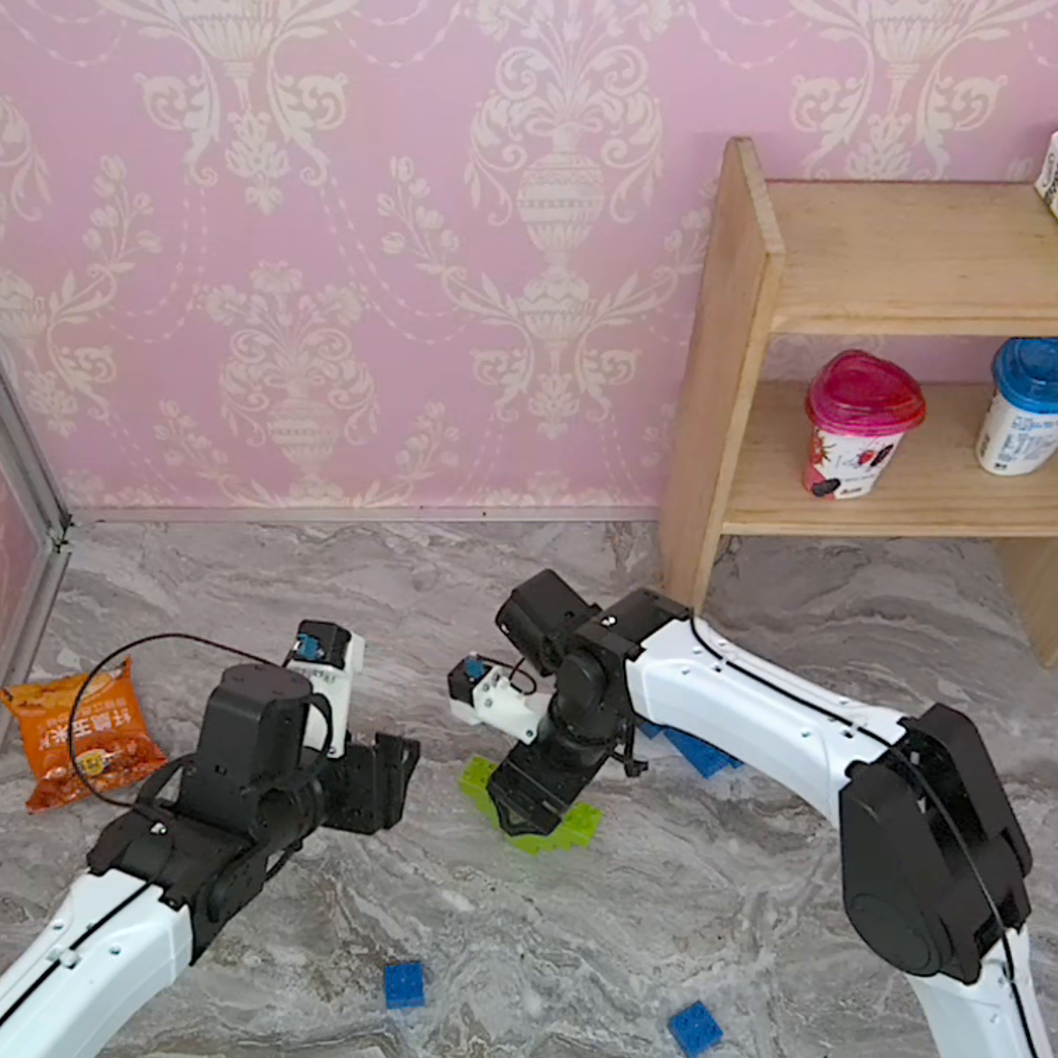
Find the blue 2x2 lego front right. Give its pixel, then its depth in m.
(695, 1030), 0.839 m
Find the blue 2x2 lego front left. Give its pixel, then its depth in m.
(405, 983), 0.868 m
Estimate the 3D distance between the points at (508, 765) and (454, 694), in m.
0.085
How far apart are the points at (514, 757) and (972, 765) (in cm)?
36.6
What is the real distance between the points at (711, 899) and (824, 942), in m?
0.102
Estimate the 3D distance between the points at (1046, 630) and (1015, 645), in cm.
3.7
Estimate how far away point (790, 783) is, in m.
0.616
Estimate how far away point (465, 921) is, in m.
0.914
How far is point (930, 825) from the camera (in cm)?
59.2
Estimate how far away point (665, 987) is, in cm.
88.1
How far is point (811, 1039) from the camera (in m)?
0.854
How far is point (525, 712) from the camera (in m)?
0.861
